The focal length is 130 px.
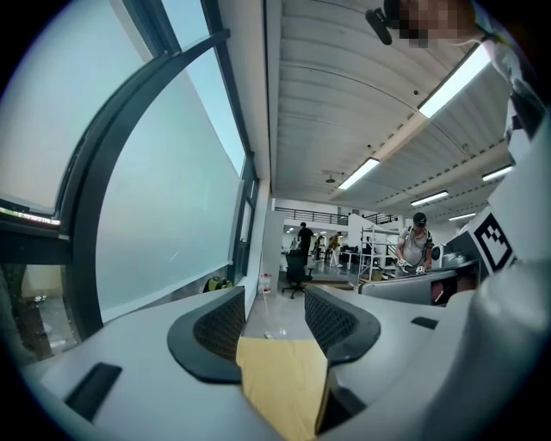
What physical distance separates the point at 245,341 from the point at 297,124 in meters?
2.375

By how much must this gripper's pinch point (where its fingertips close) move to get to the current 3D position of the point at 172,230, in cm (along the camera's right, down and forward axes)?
(-61.3, -1.7, 55.0)

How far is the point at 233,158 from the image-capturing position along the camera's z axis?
1.532m

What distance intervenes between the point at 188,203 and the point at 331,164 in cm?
272.8

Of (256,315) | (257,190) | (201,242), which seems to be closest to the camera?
(201,242)

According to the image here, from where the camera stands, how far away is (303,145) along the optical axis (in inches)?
82.42

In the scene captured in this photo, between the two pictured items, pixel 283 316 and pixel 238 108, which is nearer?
pixel 238 108

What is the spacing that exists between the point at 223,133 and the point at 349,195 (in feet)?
13.075

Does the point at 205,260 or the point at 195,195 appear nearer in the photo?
the point at 195,195

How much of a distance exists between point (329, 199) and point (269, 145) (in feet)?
9.244

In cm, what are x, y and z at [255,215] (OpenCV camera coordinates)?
(-41.6, -18.4, 279.9)

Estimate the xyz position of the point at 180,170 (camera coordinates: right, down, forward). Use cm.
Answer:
(-56.4, -32.1, 65.1)

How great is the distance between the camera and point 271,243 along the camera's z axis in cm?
270.8

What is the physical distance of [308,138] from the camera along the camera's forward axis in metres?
1.890

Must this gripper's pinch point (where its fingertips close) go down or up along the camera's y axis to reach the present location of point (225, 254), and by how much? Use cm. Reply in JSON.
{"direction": "down", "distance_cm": 33.5}

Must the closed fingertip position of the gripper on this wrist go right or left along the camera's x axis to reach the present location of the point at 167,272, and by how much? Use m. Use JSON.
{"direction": "left", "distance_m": 0.643}

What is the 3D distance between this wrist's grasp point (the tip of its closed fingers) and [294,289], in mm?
3310

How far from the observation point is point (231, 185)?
1.520 m

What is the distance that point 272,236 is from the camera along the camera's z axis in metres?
2.735

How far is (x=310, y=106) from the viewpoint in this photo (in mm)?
1310

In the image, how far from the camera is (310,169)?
2.784 m

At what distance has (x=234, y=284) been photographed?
1691 millimetres

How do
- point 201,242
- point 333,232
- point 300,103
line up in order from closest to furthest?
point 201,242
point 300,103
point 333,232

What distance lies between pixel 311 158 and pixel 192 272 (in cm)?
266.5

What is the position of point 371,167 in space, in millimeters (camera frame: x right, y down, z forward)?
(1598, -937, 1756)

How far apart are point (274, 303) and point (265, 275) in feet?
1.873

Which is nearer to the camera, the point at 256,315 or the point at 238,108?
the point at 238,108
